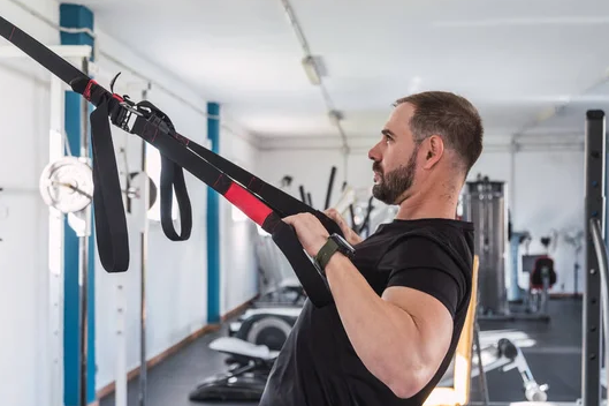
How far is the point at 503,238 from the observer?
900 centimetres

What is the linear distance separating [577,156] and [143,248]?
9390 millimetres

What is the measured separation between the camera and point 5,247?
3.61m

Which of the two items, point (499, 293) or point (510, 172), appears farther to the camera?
point (510, 172)

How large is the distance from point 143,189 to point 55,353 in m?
1.16

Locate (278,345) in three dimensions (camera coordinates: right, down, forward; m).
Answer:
(-0.23, 1.22, 5.56)

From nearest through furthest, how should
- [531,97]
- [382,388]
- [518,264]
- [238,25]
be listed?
[382,388] < [238,25] < [531,97] < [518,264]

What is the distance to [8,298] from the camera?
3652mm

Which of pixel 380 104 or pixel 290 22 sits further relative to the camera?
pixel 380 104

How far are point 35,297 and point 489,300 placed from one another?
254 inches

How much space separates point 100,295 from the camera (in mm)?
4857

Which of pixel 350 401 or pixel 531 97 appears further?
pixel 531 97

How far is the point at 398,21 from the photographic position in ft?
15.2

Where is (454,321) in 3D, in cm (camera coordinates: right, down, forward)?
(25, 20, 110)

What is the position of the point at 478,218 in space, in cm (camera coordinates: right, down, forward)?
(244, 22, 910)

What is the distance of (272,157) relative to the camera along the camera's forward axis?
471 inches

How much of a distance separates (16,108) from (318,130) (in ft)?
25.0

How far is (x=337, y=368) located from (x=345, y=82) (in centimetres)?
598

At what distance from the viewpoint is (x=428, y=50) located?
5478mm

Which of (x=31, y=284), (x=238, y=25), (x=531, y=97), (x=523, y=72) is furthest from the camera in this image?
(x=531, y=97)

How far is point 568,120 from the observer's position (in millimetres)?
9735

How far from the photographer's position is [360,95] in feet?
25.0

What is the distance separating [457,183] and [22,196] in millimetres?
3230
